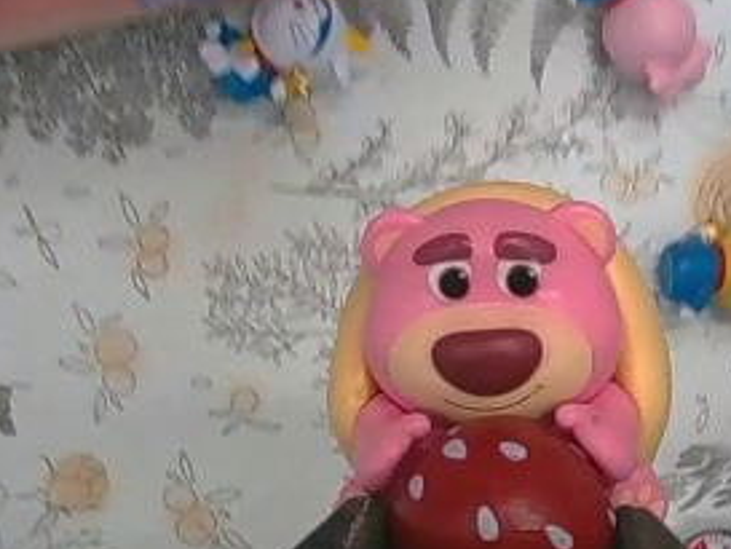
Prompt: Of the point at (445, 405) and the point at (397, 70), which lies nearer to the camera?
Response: the point at (445, 405)

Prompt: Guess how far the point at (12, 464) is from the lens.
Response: around 33.9 cm

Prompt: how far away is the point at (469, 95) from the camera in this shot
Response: around 35.1 cm

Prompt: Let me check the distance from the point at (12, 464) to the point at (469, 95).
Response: around 18.7 cm

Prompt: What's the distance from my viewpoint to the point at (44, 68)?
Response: around 35.3 cm

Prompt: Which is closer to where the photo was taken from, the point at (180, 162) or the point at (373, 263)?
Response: the point at (373, 263)

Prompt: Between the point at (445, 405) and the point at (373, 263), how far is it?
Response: around 2.5 cm

